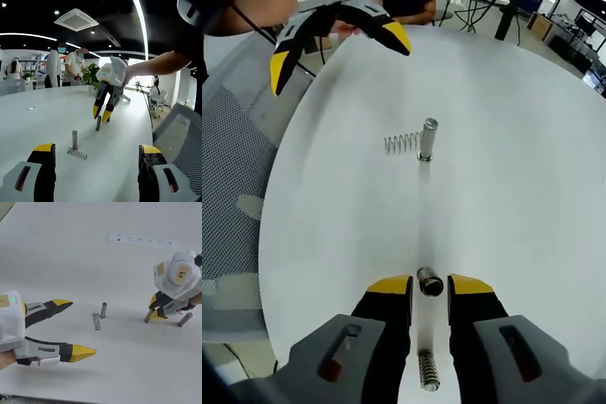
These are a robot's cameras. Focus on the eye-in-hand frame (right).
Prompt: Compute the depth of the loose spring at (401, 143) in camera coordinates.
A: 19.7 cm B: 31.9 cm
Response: A

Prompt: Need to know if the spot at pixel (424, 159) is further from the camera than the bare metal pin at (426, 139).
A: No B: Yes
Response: B

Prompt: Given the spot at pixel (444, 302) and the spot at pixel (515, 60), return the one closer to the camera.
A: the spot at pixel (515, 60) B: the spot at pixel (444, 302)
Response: B

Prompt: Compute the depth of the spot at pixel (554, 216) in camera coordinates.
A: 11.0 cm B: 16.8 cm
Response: B

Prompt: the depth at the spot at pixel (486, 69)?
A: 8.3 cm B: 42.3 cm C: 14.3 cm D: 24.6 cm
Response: D

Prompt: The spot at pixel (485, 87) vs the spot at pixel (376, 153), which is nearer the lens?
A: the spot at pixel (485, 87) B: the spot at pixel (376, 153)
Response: B

